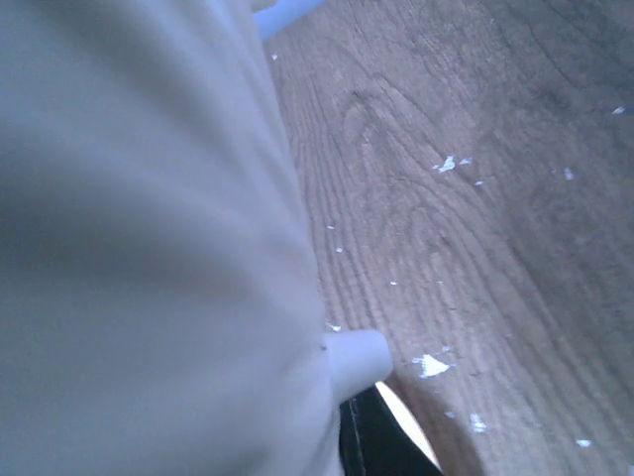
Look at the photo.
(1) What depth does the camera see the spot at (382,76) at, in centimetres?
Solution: 40.7 centimetres, roughly.
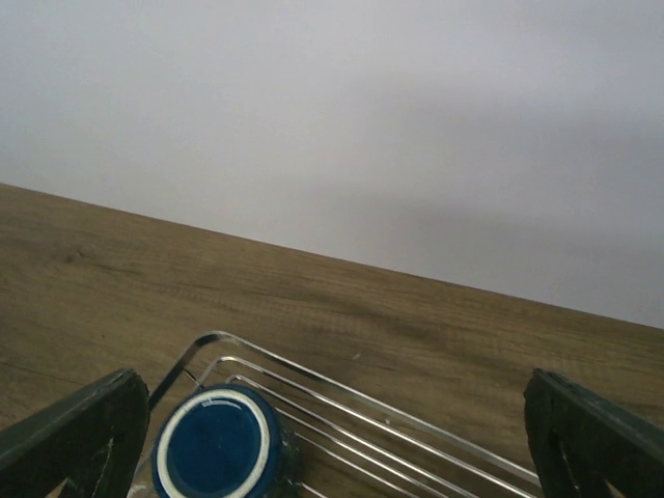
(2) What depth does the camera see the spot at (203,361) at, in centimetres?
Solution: 41.2 centimetres, roughly.
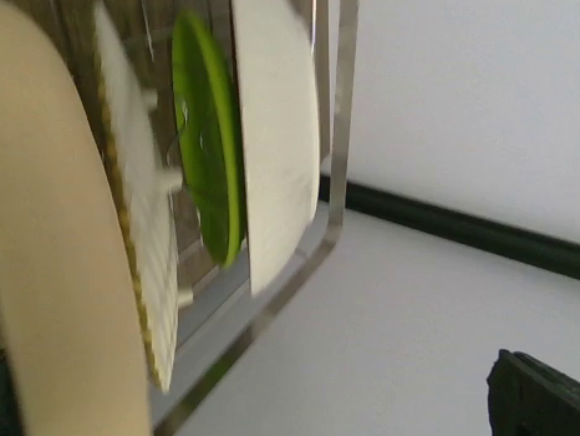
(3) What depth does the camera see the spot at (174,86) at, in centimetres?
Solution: 32.8 centimetres, roughly.
